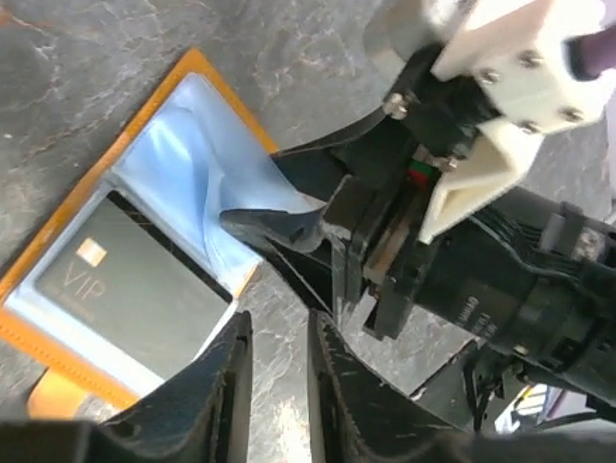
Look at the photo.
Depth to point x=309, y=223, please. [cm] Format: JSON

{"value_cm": 20.9}

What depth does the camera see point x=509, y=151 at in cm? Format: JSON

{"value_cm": 13.5}

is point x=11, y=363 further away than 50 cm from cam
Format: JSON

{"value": false}

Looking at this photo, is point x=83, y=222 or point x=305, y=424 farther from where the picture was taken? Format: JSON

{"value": "point x=305, y=424"}

